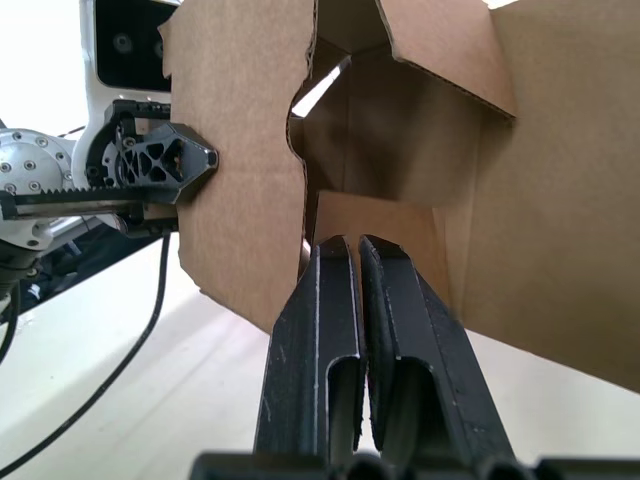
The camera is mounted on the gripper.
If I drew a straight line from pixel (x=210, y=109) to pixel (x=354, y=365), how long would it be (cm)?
about 9.4 cm

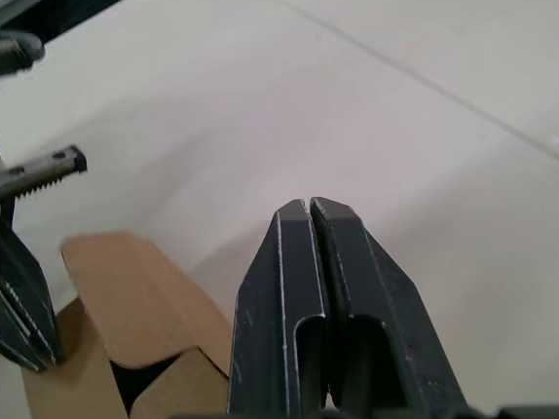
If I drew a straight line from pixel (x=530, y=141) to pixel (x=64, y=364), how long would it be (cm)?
about 24.5 cm

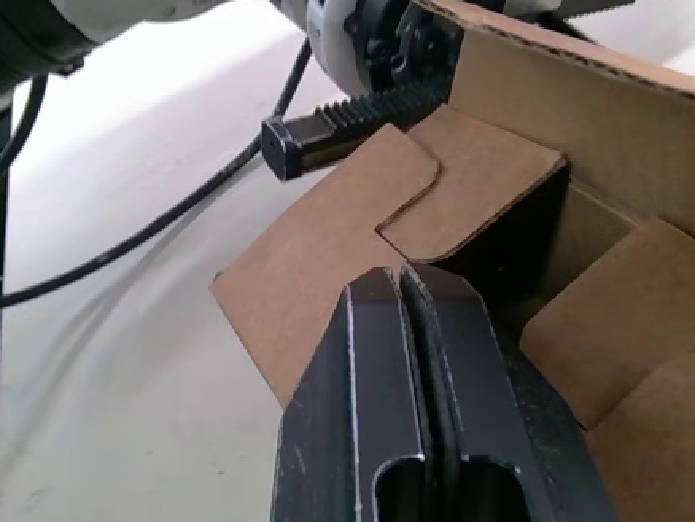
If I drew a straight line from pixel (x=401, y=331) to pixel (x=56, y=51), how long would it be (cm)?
about 17.0 cm

